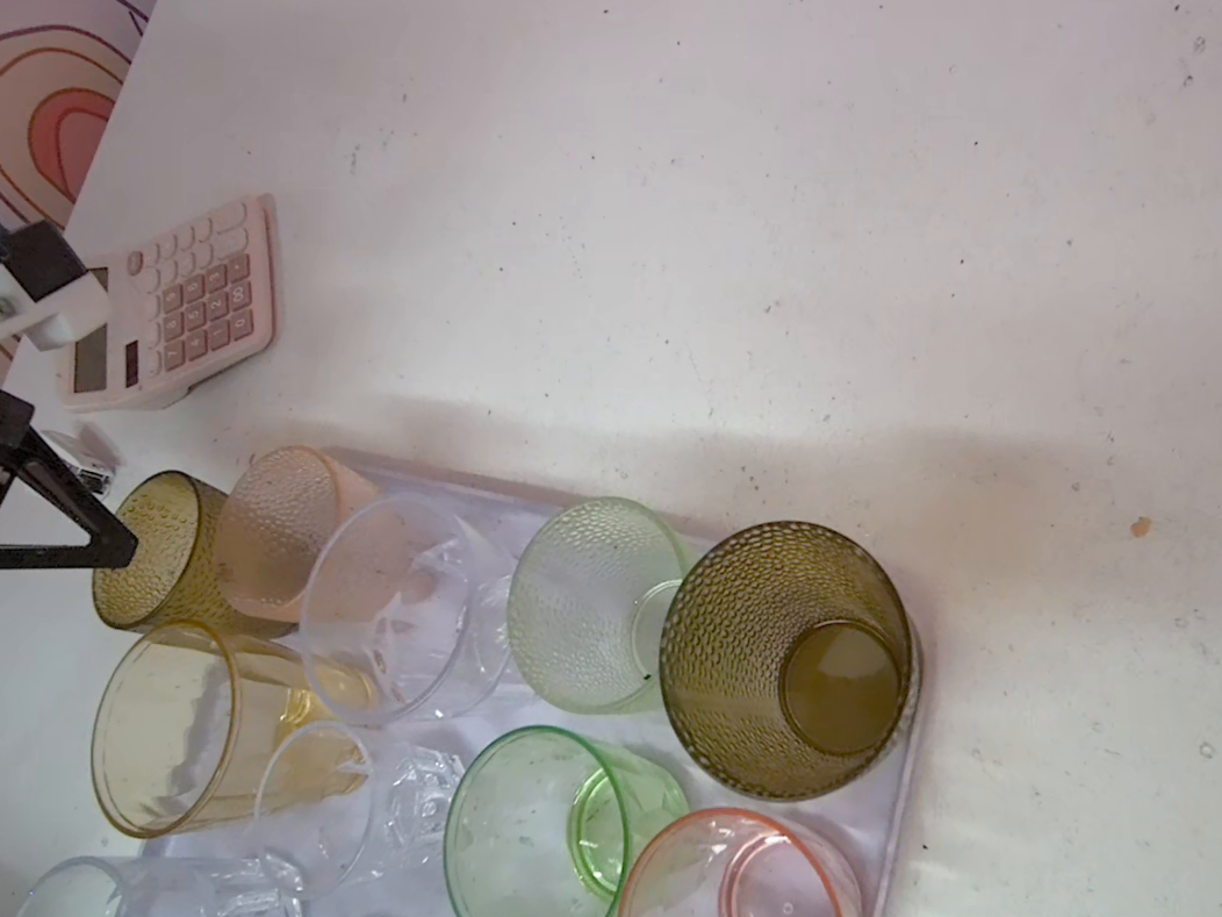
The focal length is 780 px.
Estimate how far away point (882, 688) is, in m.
0.31
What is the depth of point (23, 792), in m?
0.48
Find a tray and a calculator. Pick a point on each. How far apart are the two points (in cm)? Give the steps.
Tray: at (856, 815), depth ≈ 30.1 cm
Calculator: at (191, 283), depth ≈ 51.9 cm
Difference across the image ≈ 47.5 cm
Depth difference = 51.9 - 30.1 = 21.8 cm
Total distance = √(difference across the image² + depth difference²) = √(47.5² + 21.8²) = 52.3 cm
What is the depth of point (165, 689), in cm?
34.2
